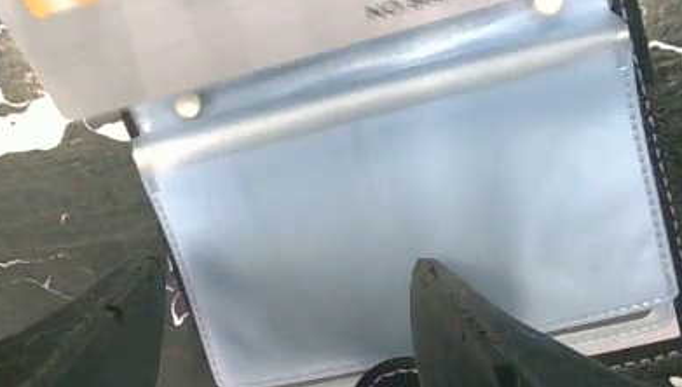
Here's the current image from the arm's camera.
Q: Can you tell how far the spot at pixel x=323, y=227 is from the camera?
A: The distance between the lens and the spot at pixel x=323, y=227 is 5.9 in.
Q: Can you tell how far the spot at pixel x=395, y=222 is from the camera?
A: The distance between the lens and the spot at pixel x=395, y=222 is 5.9 in.
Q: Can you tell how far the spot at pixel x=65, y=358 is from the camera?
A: The distance between the lens and the spot at pixel x=65, y=358 is 3.5 in.
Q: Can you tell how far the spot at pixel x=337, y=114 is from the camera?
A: The distance between the lens and the spot at pixel x=337, y=114 is 5.7 in.
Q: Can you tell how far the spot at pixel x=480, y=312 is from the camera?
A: The distance between the lens and the spot at pixel x=480, y=312 is 4.4 in.
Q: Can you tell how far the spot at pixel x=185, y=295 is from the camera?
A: The distance between the lens and the spot at pixel x=185, y=295 is 6.6 in.
